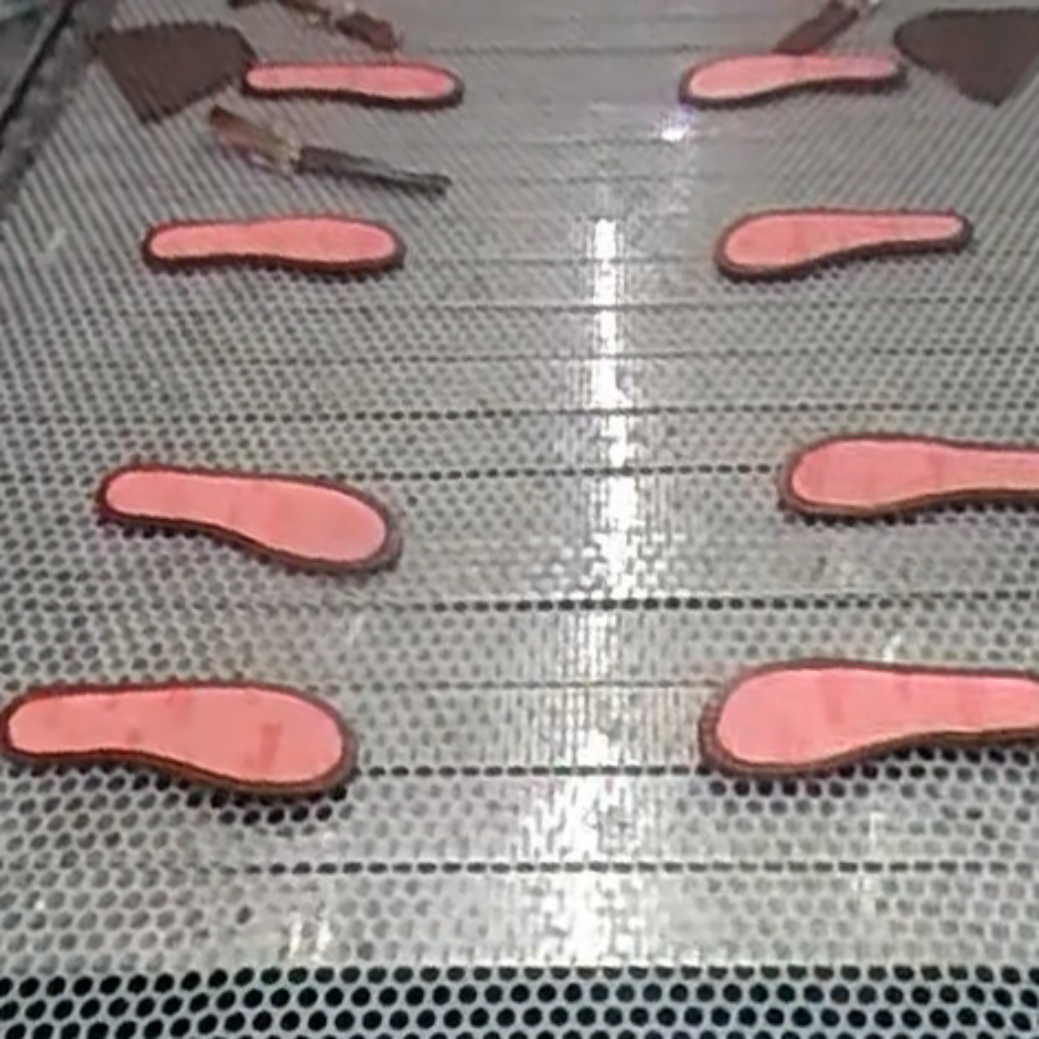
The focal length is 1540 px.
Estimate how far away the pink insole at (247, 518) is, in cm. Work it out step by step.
Edge pixels: (97, 490), (398, 541)
True span: about 21.9 cm
Span in the image = sqrt((398 - 97)^2 + (541 - 490)^2) = 305 px
Depth = focal length * true span / span in the image = 1540 * 21.9 / 305 = 110.6 cm
